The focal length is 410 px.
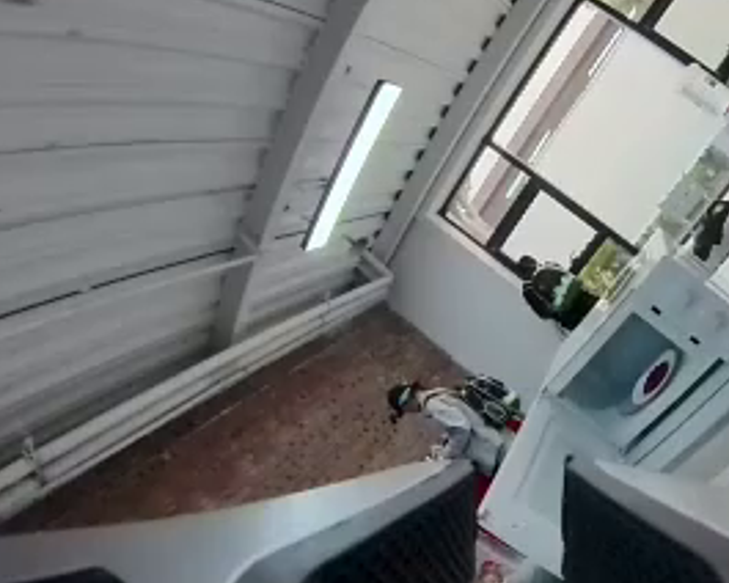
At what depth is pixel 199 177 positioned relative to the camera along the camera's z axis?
2.327 metres

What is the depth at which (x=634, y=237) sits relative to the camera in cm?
329.9

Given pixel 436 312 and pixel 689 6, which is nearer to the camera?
pixel 689 6

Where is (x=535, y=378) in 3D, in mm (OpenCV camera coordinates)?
(1701, 930, 4006)

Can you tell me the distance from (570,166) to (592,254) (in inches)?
35.72

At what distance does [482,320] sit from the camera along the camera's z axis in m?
4.183

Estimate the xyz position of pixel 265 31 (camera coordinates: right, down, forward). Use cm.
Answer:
(-55.3, -122.2, 190.9)

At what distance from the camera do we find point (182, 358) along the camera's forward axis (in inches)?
133.06

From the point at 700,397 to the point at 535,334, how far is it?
3388 mm

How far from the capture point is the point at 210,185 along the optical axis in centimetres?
242.9

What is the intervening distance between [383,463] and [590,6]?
4.425 meters

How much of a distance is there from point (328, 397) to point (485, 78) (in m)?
3.116

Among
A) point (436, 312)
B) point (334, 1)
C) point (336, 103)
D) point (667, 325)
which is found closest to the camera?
point (667, 325)

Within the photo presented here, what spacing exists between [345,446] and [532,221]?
2.712 m

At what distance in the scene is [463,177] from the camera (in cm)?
414.0

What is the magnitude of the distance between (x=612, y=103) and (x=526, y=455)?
11.999 ft

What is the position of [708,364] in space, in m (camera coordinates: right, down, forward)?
(0.666, 0.164, 0.630)

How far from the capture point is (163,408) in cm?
271.7

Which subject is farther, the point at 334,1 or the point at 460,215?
the point at 460,215

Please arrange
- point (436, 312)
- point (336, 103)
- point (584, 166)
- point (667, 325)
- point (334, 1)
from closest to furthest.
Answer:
1. point (667, 325)
2. point (334, 1)
3. point (336, 103)
4. point (584, 166)
5. point (436, 312)

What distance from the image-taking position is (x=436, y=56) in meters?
2.942

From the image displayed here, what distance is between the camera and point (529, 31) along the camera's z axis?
3.122 m

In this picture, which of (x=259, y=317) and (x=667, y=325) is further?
(x=259, y=317)
